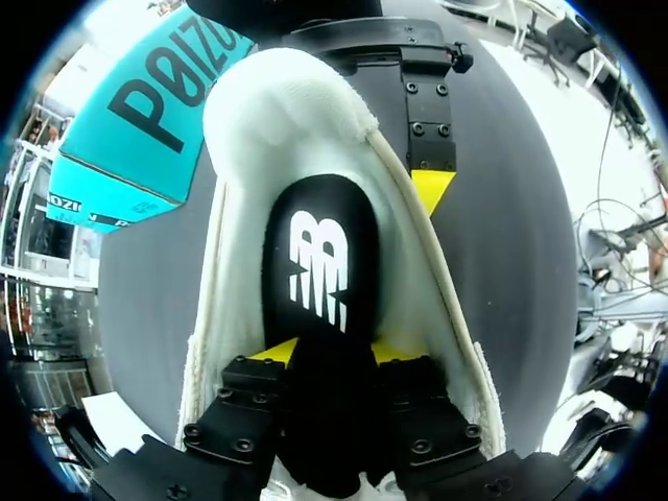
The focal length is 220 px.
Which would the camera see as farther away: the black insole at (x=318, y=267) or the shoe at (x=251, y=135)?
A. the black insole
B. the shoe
A

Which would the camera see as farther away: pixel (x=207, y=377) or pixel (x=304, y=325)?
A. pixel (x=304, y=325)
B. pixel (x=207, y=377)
A

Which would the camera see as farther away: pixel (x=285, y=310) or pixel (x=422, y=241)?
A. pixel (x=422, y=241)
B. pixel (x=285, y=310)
B

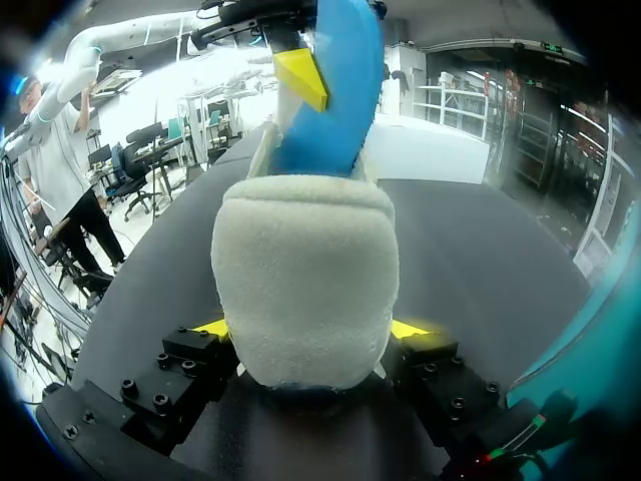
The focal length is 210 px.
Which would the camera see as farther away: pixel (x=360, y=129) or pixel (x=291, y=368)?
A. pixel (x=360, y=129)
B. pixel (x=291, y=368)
A

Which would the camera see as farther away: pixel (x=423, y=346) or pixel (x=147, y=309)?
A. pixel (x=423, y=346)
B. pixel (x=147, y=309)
B

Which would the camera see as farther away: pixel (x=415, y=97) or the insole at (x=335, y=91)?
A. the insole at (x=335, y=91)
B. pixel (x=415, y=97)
B

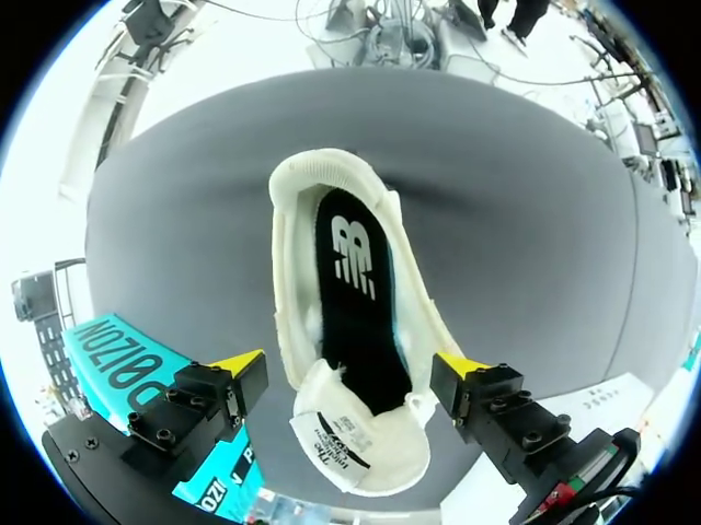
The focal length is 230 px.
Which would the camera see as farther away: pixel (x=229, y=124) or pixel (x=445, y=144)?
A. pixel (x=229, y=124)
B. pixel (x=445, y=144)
A

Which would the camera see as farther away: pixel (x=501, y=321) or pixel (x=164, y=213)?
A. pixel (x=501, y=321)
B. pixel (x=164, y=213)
B

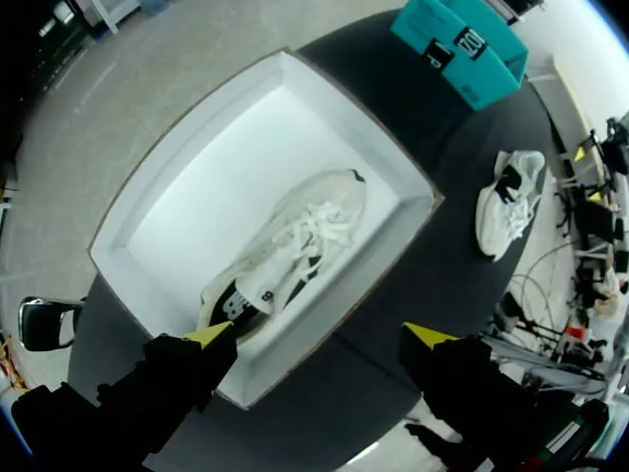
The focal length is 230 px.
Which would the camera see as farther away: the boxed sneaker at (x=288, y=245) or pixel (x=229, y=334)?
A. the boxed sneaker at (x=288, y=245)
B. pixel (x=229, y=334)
A

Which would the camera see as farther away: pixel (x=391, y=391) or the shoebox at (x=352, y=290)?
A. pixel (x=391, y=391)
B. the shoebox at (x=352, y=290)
A

